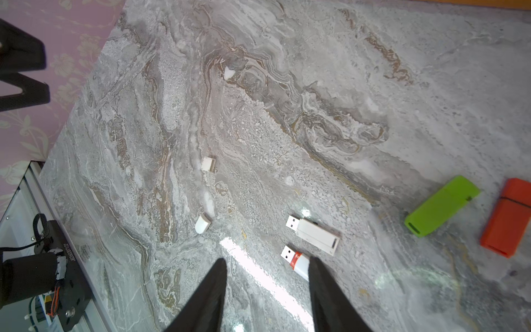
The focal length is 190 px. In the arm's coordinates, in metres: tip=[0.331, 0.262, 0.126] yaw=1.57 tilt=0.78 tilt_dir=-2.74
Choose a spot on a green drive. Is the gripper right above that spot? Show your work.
Green drive: pixel (442, 205)
Spot straight below the gripper: (303, 240)
Error right in the picture ≈ 0.117 m
Error up in the picture ≈ 0.032 m
Picture right, in the arm's axes = (cos(yaw), sin(yaw)) = (cos(1.57), sin(1.57)) = (0.001, 1.000)
Picture up, in the arm's axes = (-sin(yaw), cos(yaw)) = (-1.000, 0.001)
Move = error right · picture right + error up · picture up = 0.117 · (0.001, 1.000) + 0.032 · (-1.000, 0.001) = (-0.032, 0.117) m
Goal = tip + move = (0.331, 0.262) + (-0.032, 0.117) = (0.299, 0.379) m
Distance to move = √((-0.032)² + 0.117²) = 0.121 m
Lined up (within 0.02 m)? 0.121 ≥ 0.02, so no
